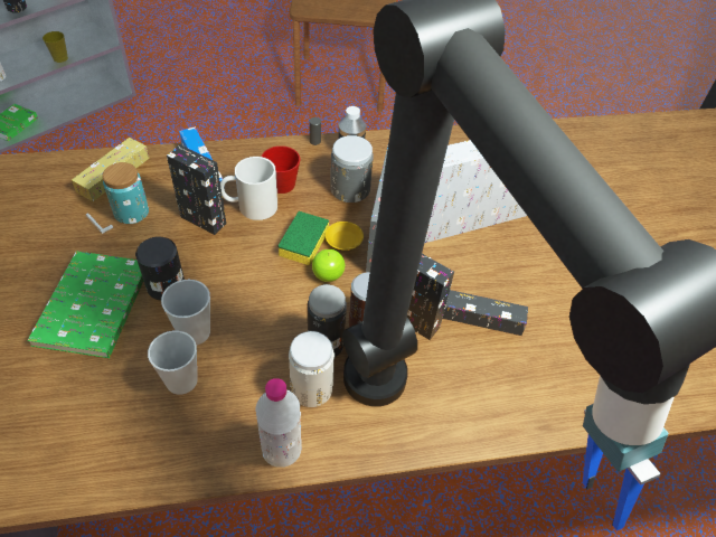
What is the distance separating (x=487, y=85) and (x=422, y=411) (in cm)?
71.5

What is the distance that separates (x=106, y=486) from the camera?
3.452 feet

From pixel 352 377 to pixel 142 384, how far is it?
370 mm

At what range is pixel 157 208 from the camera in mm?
1433

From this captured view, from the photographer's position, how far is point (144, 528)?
186.3 centimetres

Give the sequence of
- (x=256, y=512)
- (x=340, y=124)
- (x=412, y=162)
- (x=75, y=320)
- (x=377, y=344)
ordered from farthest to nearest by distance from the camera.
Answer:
(x=256, y=512) → (x=340, y=124) → (x=75, y=320) → (x=377, y=344) → (x=412, y=162)

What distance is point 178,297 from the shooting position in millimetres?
1198

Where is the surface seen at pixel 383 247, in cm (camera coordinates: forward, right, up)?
(86.5, 3.3, 2.7)

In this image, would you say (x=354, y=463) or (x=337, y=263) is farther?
(x=337, y=263)

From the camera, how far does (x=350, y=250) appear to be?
1.387 meters

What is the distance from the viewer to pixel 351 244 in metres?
1.391

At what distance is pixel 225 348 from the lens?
1222 mm

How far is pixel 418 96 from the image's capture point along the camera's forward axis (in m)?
0.661

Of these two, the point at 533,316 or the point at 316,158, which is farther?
the point at 316,158

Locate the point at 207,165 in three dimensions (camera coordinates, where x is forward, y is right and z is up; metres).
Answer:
(1.272, -0.288, 0.198)

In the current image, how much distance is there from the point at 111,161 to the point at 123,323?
1.376ft

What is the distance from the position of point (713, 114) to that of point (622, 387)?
4.991 feet
